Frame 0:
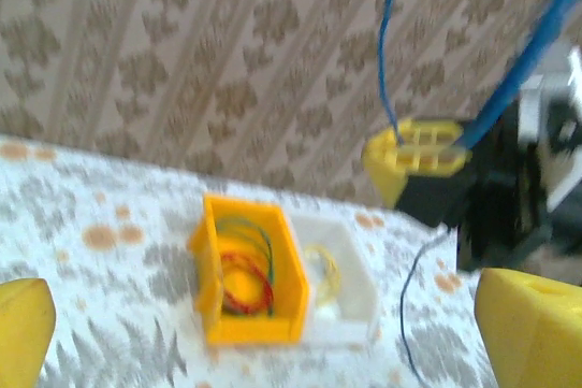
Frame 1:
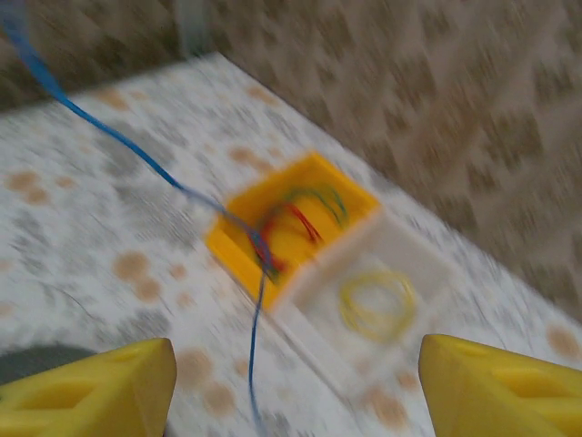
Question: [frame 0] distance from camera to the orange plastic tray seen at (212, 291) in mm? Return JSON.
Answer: {"value_mm": 474}

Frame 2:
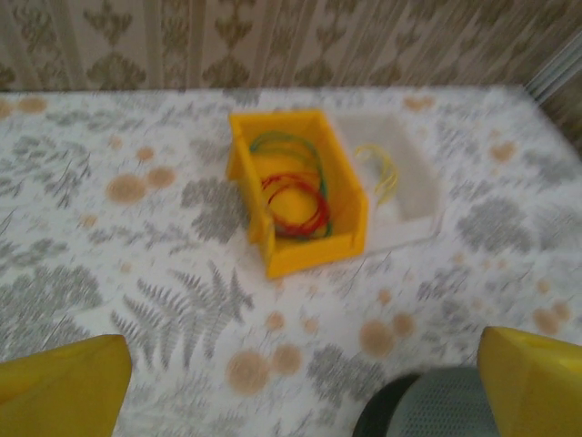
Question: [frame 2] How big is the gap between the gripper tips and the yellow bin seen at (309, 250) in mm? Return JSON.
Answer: {"value_mm": 285}

